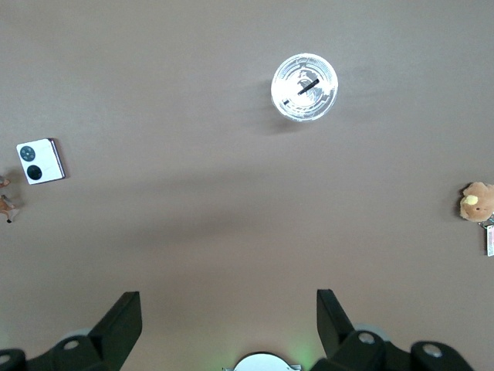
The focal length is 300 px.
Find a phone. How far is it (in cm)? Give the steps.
Pixel: (38, 154)
Endpoints: (34, 141), (46, 180)
Size in pixels = sqrt((46 - 34)**2 + (180 - 141)**2) = 41 px
True size ~ 8.3 cm
Distance from the camera = focal length * true size / size in pixels = 300 * 8.3 / 41 = 60.7 cm
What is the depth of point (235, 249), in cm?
65.2
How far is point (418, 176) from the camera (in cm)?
59.5
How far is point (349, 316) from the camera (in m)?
0.67
